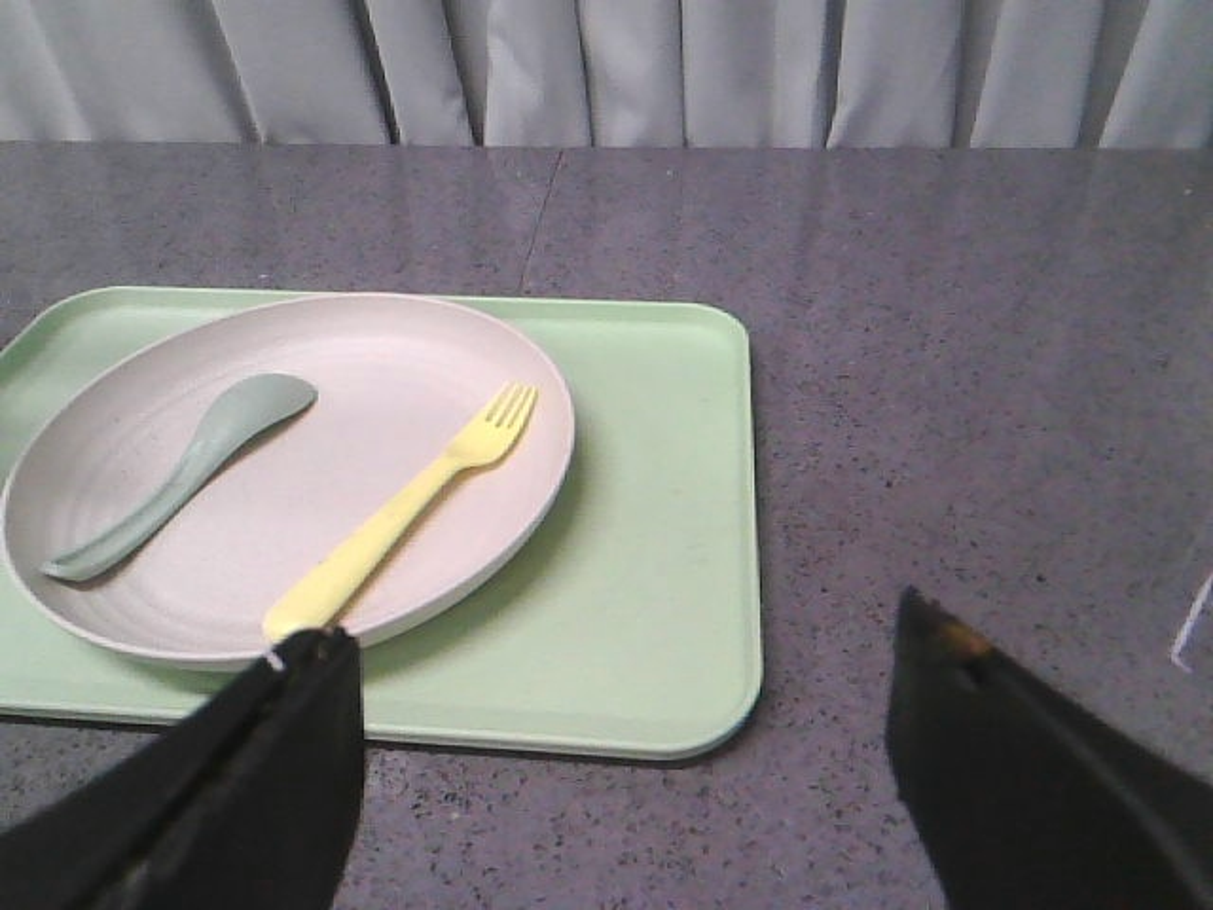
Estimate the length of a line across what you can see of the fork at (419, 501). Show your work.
Actual span ≈ 15.7 cm
Edge pixels: (273, 641), (536, 389)
Span in the image = sqrt((536 - 273)^2 + (641 - 389)^2) = 364 px
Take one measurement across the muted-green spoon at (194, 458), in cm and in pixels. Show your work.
Actual span ≈ 13.6 cm
Edge pixels: (53, 576), (291, 378)
Span in the image = sqrt((291 - 53)^2 + (576 - 378)^2) = 310 px
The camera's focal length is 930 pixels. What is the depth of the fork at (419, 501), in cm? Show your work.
Distance from the camera = focal length * actual span / span in the image = 930 * 15.7 / 364 = 40.1 cm
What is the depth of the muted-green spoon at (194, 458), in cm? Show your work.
Distance from the camera = focal length * actual span / span in the image = 930 * 13.6 / 310 = 40.8 cm
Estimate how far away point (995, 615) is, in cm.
34.7
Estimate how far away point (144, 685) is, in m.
0.330
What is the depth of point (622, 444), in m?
0.425
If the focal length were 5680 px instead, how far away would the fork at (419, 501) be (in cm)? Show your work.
Distance from the camera = focal length * actual span / span in the image = 5680 * 15.7 / 364 = 245.0 cm
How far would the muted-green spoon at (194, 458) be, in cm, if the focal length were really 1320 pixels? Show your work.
Distance from the camera = focal length * actual span / span in the image = 1320 * 13.6 / 310 = 57.9 cm
